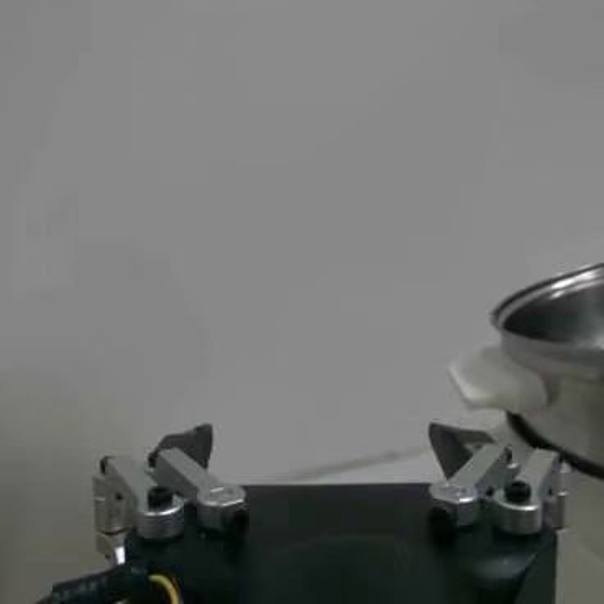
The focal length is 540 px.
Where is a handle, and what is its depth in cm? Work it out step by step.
Position in the image: (494, 383)
Edge pixels: (463, 398), (528, 371)
Span in pixels = sqrt((528 - 463)^2 + (398 - 371)^2) = 70 px
True span: about 4.1 cm
Depth = focal length * true span / span in pixels = 540 * 4.1 / 70 = 31.6 cm
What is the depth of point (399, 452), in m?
0.70
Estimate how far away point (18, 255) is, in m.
0.68
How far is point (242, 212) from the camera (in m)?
0.66
